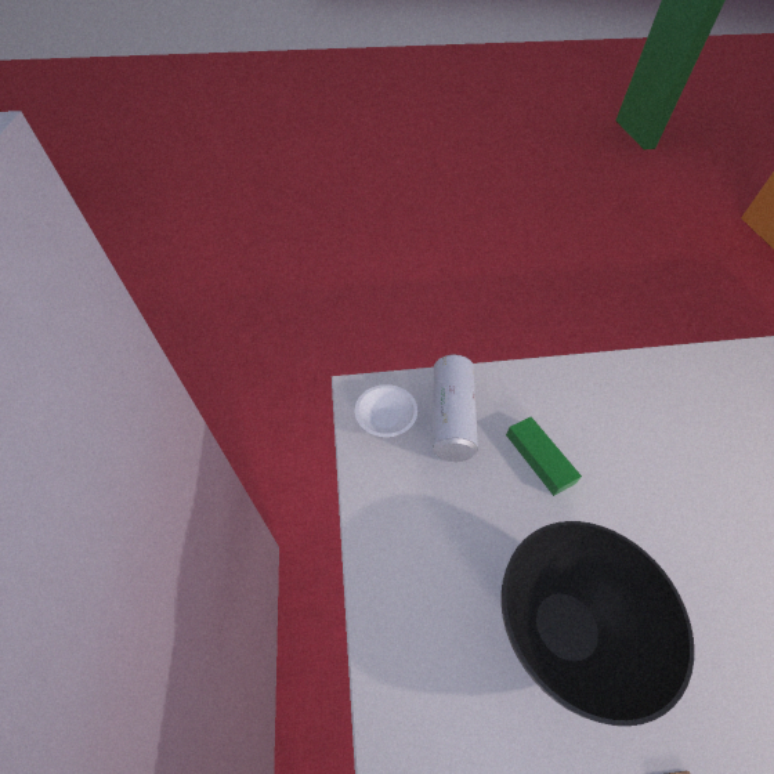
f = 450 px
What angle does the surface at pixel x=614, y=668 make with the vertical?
44°
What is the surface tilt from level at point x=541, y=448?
0°
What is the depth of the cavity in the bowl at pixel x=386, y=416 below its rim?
1.8 cm
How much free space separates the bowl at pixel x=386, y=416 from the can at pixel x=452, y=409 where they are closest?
1.9 cm
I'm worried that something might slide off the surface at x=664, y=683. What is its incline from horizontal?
72°
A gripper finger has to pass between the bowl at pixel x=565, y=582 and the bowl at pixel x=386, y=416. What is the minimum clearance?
18.8 cm
